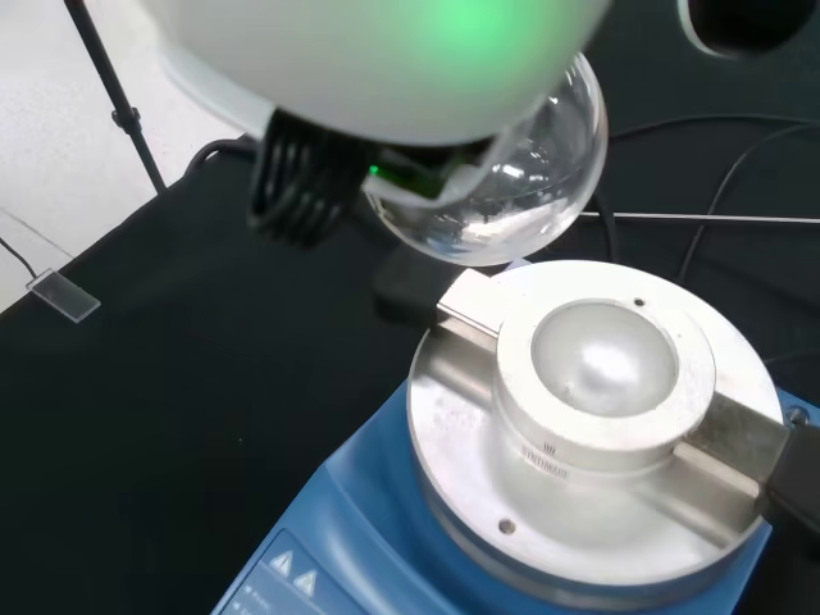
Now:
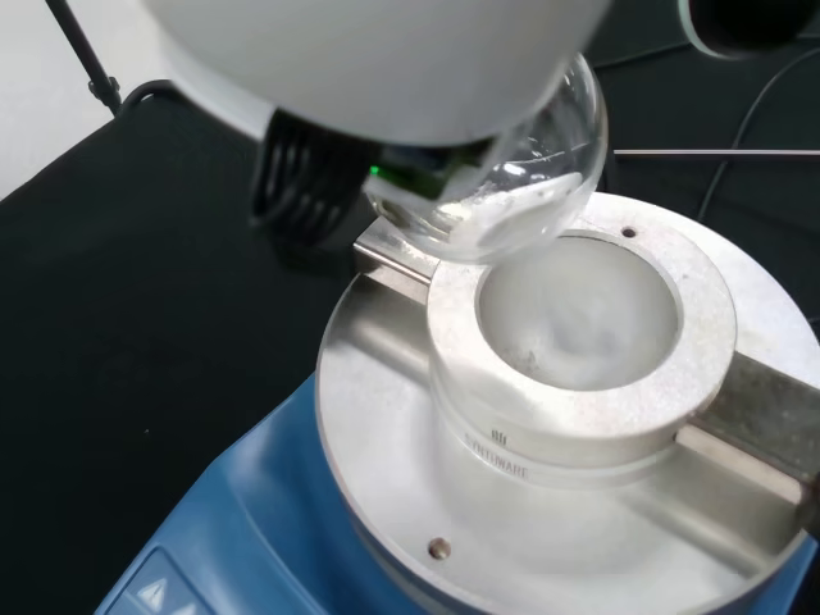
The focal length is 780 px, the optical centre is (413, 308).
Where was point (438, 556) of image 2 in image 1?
[506, 532]
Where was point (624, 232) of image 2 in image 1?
[635, 302]
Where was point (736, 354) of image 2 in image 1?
[715, 393]
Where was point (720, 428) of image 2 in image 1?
[704, 445]
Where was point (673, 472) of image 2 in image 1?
[670, 475]
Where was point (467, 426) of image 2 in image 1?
[524, 440]
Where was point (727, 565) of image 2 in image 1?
[707, 540]
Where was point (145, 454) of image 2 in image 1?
[240, 458]
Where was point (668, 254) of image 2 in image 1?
[667, 319]
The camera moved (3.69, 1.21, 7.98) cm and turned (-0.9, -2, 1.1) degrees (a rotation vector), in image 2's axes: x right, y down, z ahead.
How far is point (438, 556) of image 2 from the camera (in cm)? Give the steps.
Same point in image 1: (506, 532)
Lens distortion: small
Corrected for the turn = (506, 532) rotated by (0.9, 2, -1.1) degrees = (537, 518)
Parallax in x = 537 - 438 = 99 px
Pixels from centre = 537 - 413 = 124 px
Depth = (focal length * move right - pixels from centre * move ahead) / parallax = (780 * 3.69 - 124 * 7.98) / 99 = (2878.2 - 989.52) / 99 = 1888.68 / 99 = 19.1 cm
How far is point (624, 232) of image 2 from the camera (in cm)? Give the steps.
Same point in image 1: (635, 302)
Lens distortion: small
Corrected for the turn = (635, 302) rotated by (0.9, 2, -1.1) degrees = (665, 285)
Parallax in y = 285 - 232 = 53 px
Pixels from centre = 285 - 308 = -23 px
Depth = (focal length * move down - pixels from centre * move ahead) / parallax = (780 * 1.21 - (-23) * 7.98) / 53 = (943.8 - (-183.54)) / 53 = 1127.34 / 53 = 21.3 cm
